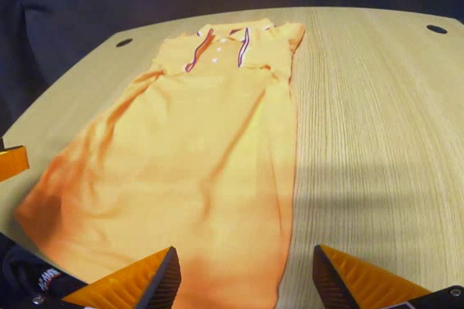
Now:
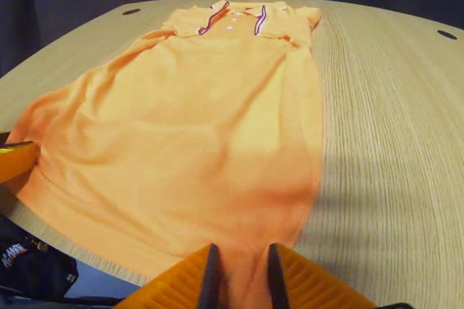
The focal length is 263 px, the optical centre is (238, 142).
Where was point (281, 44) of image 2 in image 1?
[262, 76]
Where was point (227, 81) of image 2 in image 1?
[211, 126]
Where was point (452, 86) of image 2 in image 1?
[437, 96]
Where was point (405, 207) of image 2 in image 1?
[366, 239]
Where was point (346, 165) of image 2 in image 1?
[314, 204]
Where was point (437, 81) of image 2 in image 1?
[420, 93]
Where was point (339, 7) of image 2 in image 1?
[323, 14]
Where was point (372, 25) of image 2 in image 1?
[356, 32]
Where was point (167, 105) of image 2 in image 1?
[162, 156]
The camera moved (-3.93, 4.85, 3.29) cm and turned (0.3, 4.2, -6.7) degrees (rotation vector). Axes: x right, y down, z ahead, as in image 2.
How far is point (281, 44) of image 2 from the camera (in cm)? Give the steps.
Same point in image 1: (262, 76)
Lens distortion: too large to triangulate
Estimated depth ~ 34.0 cm
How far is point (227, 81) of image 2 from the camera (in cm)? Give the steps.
Same point in image 1: (211, 126)
Lens distortion: too large to triangulate
Estimated depth ~ 27.1 cm
